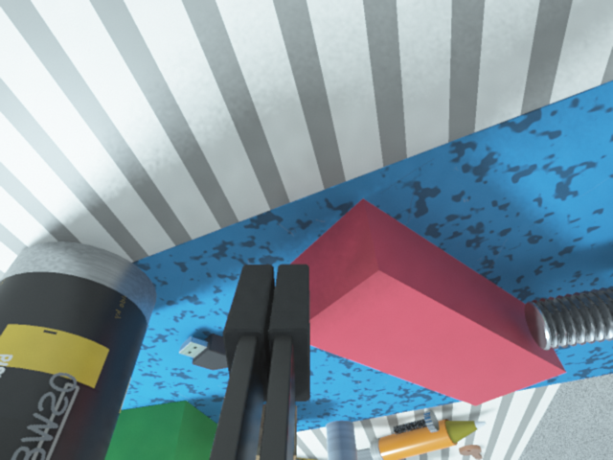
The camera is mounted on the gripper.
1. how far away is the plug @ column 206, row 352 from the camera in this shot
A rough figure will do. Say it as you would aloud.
eighteen centimetres
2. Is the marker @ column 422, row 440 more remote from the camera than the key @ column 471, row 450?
no
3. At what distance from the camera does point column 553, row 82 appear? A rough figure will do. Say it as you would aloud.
ten centimetres
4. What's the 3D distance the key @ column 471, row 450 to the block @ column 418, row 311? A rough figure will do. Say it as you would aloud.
thirty-one centimetres
